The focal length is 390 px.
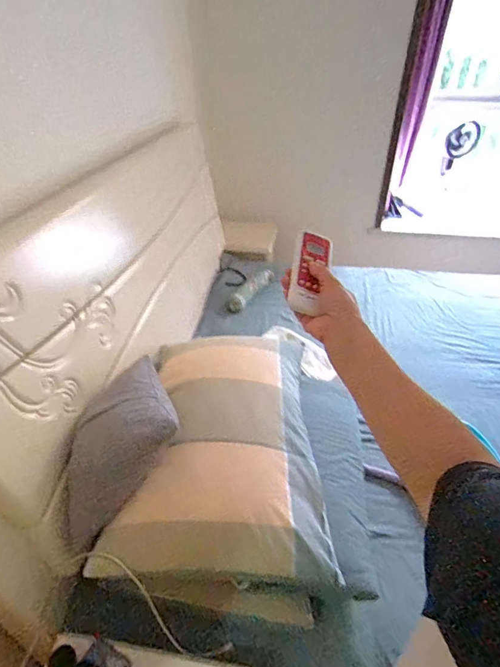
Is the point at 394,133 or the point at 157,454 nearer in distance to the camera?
the point at 157,454

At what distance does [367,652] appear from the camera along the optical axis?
0.777m

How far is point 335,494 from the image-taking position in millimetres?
866

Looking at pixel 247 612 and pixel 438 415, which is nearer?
pixel 438 415

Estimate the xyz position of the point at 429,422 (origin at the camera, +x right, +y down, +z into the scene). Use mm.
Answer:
(190, 94, 413)

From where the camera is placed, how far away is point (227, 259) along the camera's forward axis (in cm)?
203.7

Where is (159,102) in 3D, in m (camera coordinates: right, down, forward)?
(-0.405, -1.039, 1.753)

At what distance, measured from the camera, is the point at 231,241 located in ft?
7.741

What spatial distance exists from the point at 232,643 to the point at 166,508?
0.278 m

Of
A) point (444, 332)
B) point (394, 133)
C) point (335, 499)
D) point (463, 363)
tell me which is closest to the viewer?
point (335, 499)

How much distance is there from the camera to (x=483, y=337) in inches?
63.73

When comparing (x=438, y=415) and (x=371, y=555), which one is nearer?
(x=438, y=415)

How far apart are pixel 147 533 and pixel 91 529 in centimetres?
10.3

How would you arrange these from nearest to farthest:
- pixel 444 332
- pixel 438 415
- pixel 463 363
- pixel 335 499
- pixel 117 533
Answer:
pixel 438 415 → pixel 117 533 → pixel 335 499 → pixel 463 363 → pixel 444 332

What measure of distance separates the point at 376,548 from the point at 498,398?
0.847 metres

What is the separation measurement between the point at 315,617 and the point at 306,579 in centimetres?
6.7

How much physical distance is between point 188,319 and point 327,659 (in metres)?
1.258

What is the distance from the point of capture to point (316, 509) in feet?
2.556

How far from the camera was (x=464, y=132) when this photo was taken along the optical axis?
2341 millimetres

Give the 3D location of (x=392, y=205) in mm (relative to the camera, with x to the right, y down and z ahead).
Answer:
(933, -837, 2554)

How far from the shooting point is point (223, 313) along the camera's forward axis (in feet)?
6.001

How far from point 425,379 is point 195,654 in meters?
1.145

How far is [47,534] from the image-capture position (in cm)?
70.2
